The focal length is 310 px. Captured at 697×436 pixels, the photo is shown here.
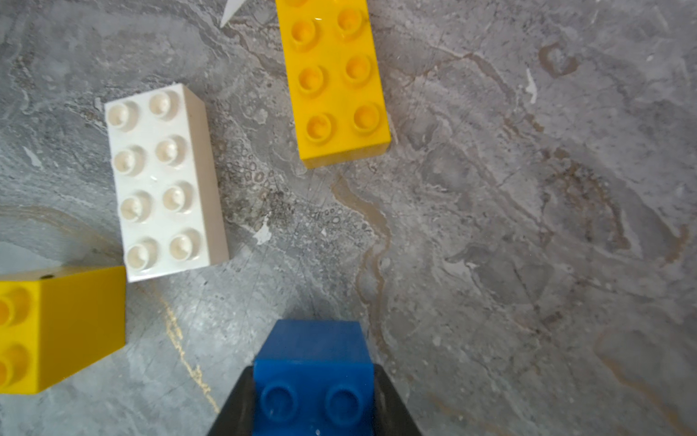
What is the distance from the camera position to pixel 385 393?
0.082 m

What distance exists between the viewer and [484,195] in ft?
0.417

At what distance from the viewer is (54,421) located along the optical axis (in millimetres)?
122

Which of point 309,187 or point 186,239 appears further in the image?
point 309,187

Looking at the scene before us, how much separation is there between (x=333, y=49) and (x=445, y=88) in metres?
0.049

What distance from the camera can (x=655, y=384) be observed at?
4.96 inches

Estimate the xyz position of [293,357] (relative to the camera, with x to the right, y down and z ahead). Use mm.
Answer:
(-16, 36, 84)

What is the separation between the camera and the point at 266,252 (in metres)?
0.125

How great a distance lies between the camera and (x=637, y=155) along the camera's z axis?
0.421ft

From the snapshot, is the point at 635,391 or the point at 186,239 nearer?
the point at 186,239

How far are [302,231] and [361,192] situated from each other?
28 mm

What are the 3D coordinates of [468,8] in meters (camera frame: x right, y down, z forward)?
(0.048, -0.079, 0.129)

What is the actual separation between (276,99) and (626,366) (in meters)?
0.163

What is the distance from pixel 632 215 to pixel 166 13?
8.07 inches

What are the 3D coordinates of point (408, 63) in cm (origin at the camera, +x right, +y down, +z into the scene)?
(2.4, -5.9, 12.8)

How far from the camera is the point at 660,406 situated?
12.6 centimetres

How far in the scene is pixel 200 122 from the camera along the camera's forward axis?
0.387 ft

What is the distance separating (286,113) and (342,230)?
5.1cm

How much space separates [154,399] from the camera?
0.403 ft

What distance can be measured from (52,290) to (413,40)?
0.158 metres
